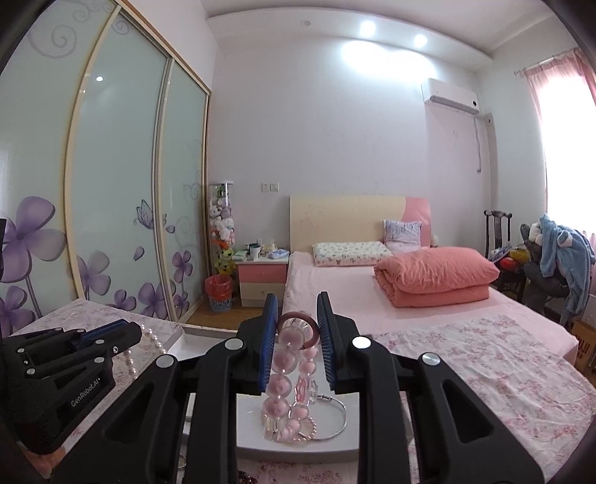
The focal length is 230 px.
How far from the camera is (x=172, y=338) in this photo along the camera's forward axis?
314 mm

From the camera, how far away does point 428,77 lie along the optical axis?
1.940 metres

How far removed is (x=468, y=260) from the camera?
3.397ft

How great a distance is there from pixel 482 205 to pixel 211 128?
3.337 meters

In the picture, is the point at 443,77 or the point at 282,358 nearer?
the point at 282,358

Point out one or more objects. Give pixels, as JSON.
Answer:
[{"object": "pink bracelet", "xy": [286, 387]}, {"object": "bangle", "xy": [337, 421]}]

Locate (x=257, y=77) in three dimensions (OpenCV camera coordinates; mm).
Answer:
(-433, -1784, 2015)

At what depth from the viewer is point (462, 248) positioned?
3.903 feet

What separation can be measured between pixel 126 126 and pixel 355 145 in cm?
201.3

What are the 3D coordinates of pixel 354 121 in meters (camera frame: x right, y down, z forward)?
(0.584, -1.242, 2.088)

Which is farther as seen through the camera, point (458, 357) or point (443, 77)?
point (443, 77)

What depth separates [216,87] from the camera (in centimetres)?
203.2

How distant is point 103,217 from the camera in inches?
35.23

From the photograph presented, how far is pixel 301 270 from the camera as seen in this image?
1.740m

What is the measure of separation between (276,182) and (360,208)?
0.855 metres

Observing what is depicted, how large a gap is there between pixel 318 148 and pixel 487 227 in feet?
6.450

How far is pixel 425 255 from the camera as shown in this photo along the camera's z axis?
117.7 centimetres

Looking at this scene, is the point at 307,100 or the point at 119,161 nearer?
the point at 119,161
